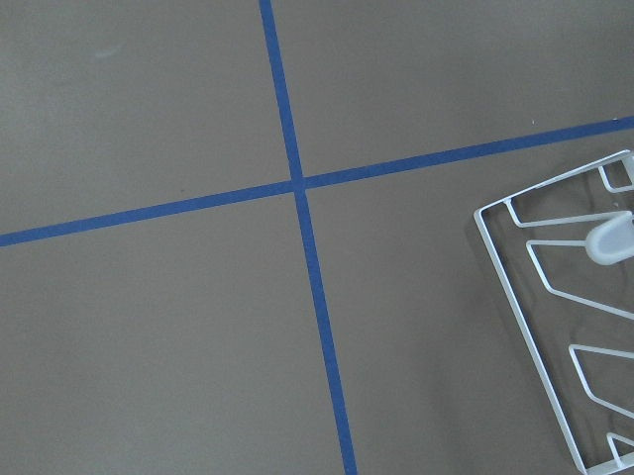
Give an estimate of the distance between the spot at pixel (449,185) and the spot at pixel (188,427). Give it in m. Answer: 0.297 m
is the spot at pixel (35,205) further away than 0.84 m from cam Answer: nope
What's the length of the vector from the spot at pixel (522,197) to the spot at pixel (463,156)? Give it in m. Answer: 0.059 m
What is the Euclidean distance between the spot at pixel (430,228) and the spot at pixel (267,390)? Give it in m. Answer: 0.191 m
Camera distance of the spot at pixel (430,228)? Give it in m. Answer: 0.381 m
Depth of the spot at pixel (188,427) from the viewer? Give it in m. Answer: 0.385 m
